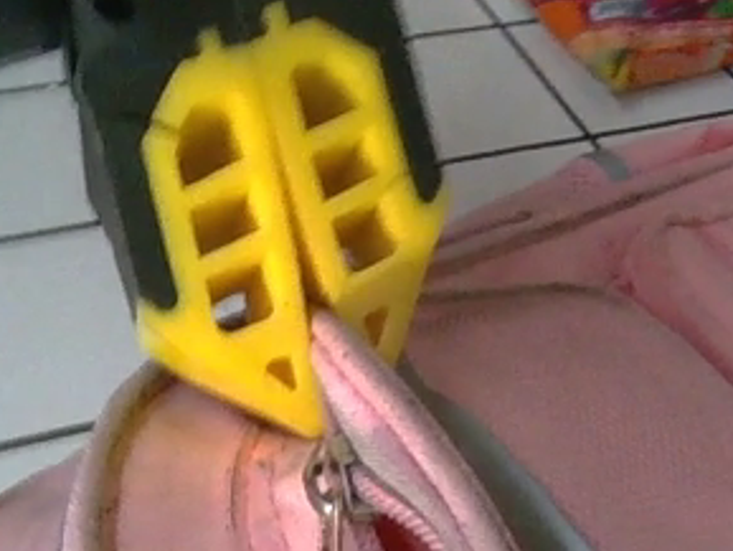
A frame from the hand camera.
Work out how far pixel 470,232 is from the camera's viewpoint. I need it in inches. Approximately 10.7 in.
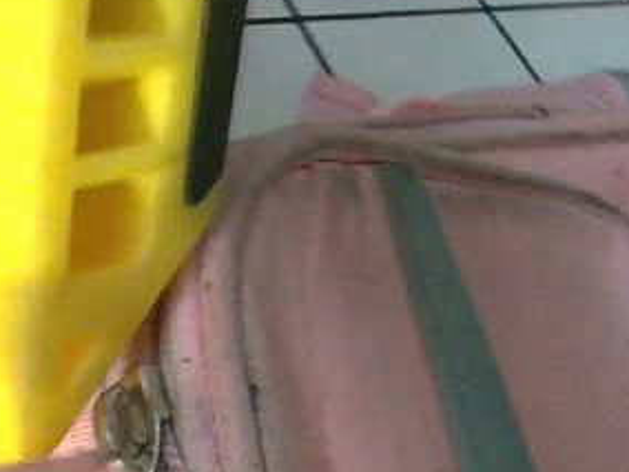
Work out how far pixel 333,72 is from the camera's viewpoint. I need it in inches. Approximately 13.7 in.
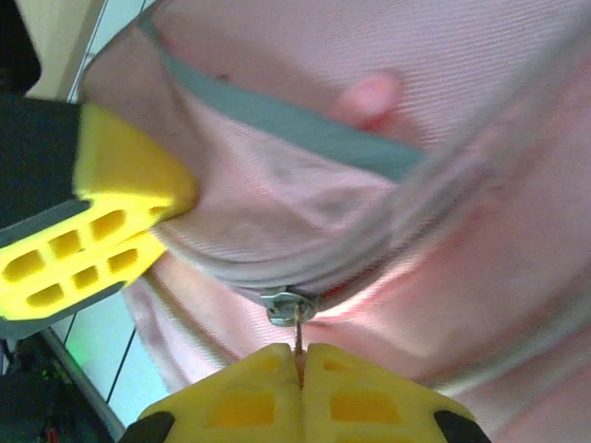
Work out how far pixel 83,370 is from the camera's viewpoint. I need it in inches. Approximately 15.3 in.
